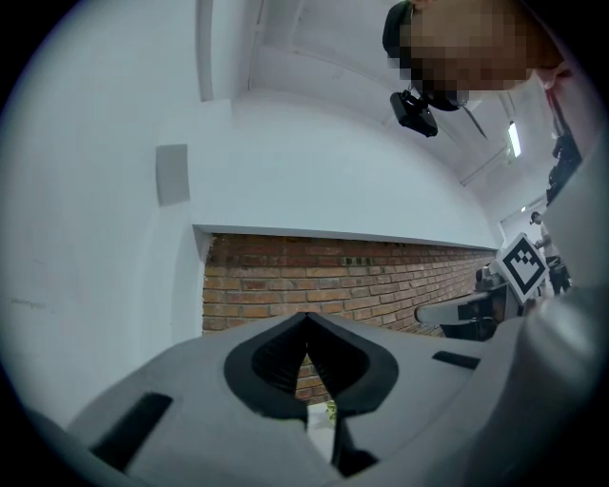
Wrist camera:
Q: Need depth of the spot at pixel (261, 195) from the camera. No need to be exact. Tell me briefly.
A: About 60 cm.
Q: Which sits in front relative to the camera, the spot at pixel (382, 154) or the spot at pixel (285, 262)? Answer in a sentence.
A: The spot at pixel (285, 262) is nearer.
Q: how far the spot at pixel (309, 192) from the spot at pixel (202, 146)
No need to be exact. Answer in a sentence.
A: I get 54 cm.
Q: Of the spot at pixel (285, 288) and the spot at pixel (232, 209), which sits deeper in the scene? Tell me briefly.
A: the spot at pixel (285, 288)
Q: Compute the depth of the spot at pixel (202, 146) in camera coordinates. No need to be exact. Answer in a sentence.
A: I'd say 47 cm.
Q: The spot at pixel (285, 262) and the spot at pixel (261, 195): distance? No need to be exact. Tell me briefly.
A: Approximately 33 cm.
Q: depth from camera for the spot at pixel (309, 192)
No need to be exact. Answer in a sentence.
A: I'd estimate 67 cm.
